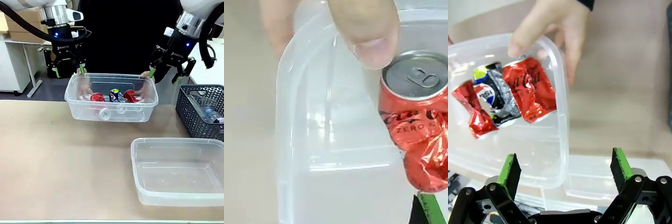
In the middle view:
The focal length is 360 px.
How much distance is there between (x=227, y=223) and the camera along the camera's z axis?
1.549ft

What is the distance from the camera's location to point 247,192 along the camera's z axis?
1.469ft

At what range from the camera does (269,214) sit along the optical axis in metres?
0.479

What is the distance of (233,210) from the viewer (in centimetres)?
45.9

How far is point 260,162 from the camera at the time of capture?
0.425m

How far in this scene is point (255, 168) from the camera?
42.8 cm

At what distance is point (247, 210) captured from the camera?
1.527 feet

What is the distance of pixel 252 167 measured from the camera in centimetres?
42.6
